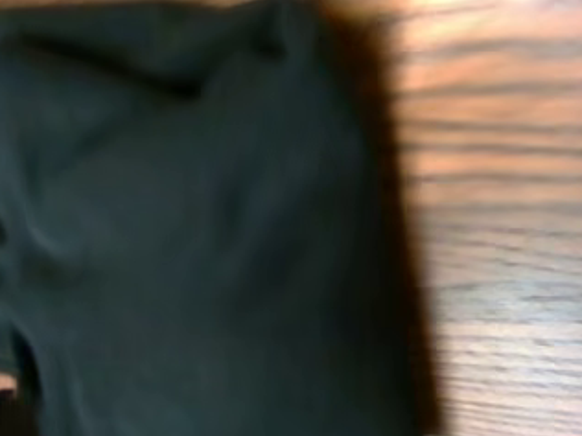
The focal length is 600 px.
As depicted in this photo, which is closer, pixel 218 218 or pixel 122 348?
pixel 218 218

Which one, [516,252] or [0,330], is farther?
[0,330]

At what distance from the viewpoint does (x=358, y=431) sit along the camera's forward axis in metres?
0.166

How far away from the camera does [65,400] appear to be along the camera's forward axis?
0.679 ft

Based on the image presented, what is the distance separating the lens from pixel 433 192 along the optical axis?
0.490 ft

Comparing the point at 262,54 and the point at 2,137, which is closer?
the point at 262,54

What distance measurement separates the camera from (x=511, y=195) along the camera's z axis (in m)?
0.140

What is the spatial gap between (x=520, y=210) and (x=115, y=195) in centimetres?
10.6

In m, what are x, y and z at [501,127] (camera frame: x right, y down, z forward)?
(0.048, -0.021, 0.134)

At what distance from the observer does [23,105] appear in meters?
0.175

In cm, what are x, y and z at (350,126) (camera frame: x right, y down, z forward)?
(1.4, -2.2, 14.2)

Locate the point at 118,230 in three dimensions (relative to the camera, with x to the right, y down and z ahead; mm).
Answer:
(-48, 4, 170)

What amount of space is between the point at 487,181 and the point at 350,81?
0.040 meters

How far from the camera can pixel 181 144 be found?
15.5cm

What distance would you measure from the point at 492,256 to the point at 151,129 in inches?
3.71

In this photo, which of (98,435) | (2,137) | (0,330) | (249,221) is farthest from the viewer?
(0,330)

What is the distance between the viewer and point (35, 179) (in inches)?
7.10

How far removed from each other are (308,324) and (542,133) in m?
0.076

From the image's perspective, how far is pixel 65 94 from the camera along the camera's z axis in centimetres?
17.0

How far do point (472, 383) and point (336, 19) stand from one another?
10.6 cm

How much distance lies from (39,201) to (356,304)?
0.099 metres

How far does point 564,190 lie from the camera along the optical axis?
13.3cm

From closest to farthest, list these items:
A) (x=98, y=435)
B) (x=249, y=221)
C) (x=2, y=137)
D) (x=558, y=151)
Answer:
(x=558, y=151) → (x=249, y=221) → (x=2, y=137) → (x=98, y=435)
